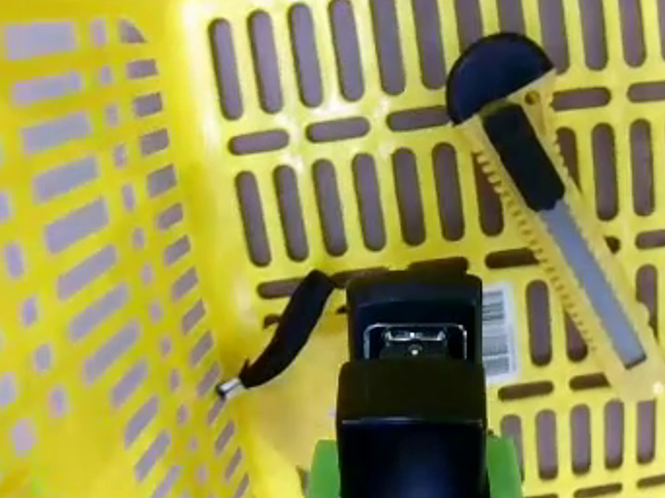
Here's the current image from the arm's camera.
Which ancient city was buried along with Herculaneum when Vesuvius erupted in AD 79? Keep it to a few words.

Pompeii

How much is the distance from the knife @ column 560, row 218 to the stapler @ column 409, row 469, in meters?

0.137 meters

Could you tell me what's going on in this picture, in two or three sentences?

The view looks down into a yellow plastic basket with slotted holes. A yellow and black utility knife lies on the right, and a curved black object with a metal tip is on the left. In the lower middle, a black object with a metal part sits between two bright green gripper fingers.

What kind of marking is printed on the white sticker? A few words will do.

Black barcode lines

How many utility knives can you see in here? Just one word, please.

One

